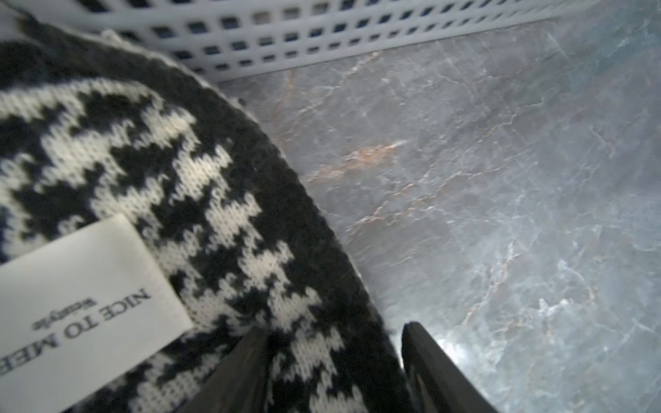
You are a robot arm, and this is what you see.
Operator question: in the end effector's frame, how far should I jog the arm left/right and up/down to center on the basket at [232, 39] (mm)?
40mm to the left, 101mm up

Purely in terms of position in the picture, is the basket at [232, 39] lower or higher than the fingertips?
higher

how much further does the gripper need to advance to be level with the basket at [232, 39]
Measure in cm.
roughly 5.0cm

